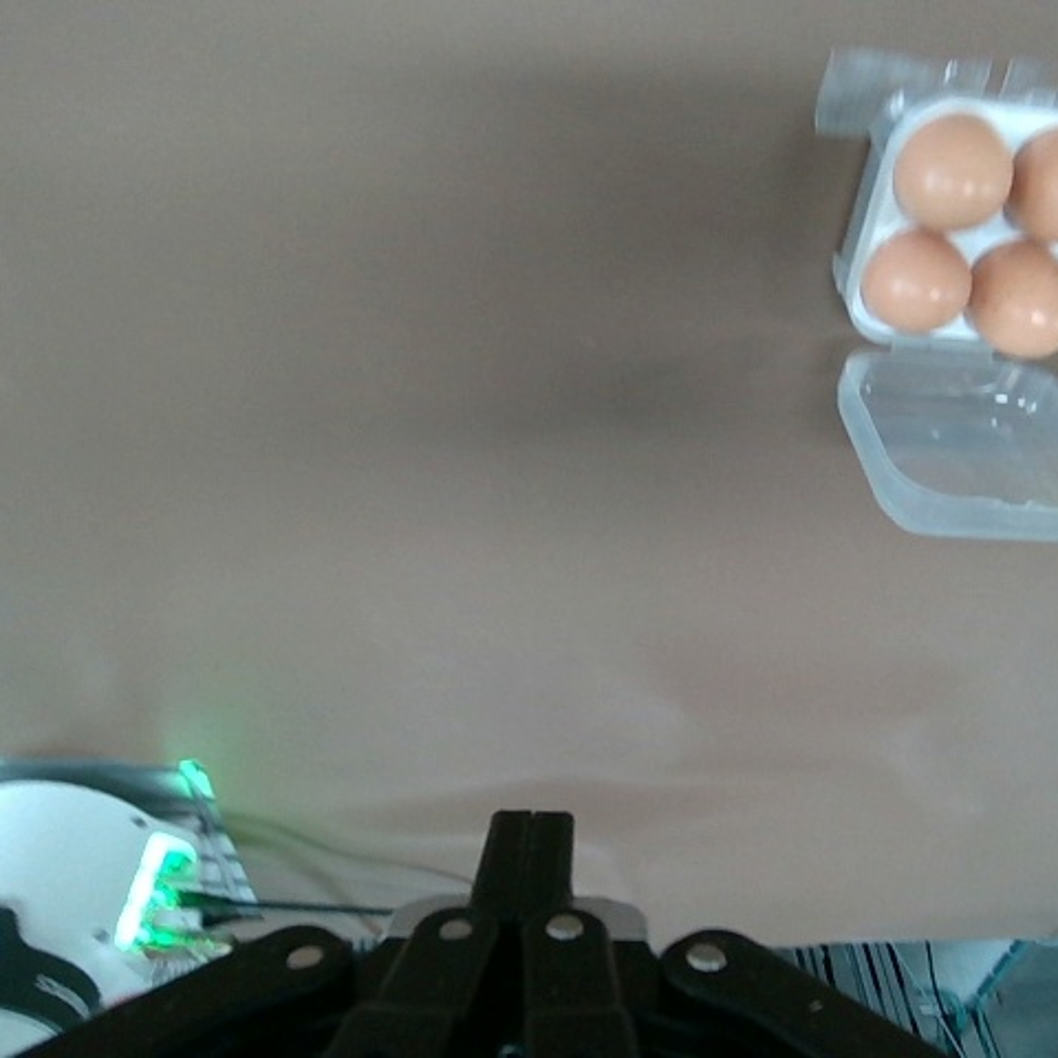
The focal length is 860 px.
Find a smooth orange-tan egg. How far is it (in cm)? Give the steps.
Position in the image: (953, 177)
Opposite edges: (893, 173), (1012, 173)
Size in the image = 1012 - 893 = 119 px
Actual size ~ 4.4 cm
Depth = focal length * actual size / size in the image = 860 * 4.4 / 119 = 31.8 cm
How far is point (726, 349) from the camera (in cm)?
42.0
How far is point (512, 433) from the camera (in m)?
0.443
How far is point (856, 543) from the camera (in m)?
0.499
